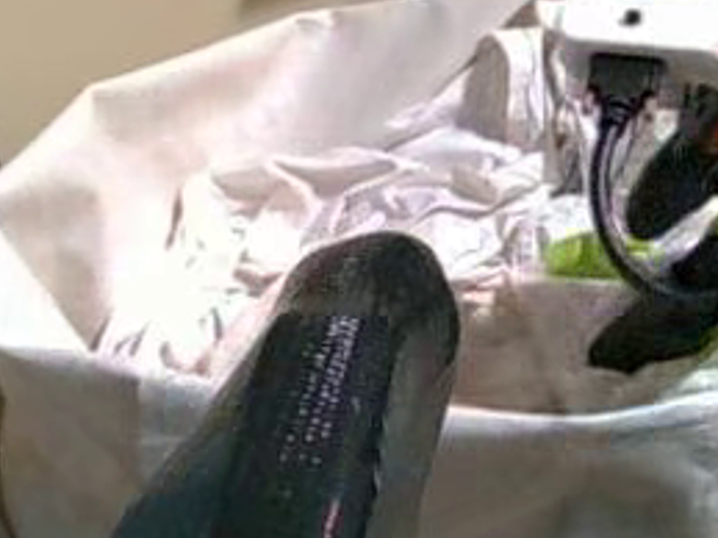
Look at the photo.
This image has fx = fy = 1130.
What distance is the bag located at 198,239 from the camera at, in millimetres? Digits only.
473
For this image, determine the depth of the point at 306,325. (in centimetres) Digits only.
7.4
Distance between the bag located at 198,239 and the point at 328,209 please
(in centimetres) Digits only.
6.5
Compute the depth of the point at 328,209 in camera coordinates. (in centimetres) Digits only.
50.9
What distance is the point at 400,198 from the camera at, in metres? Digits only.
0.507
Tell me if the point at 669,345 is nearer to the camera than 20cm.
No.
